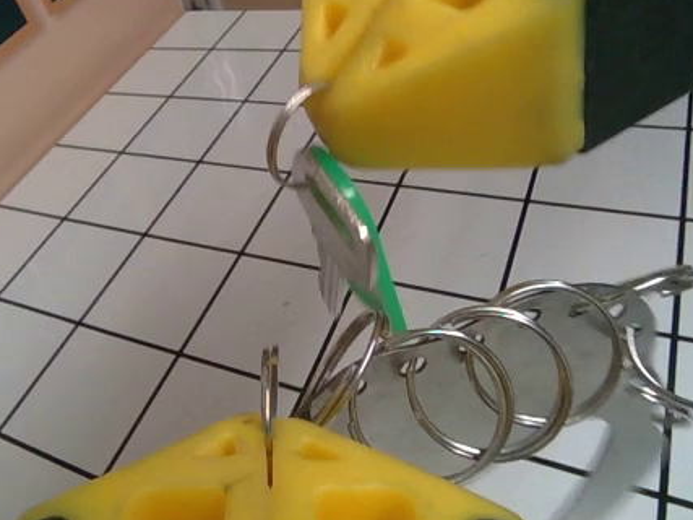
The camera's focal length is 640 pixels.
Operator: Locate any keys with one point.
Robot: x=344, y=228
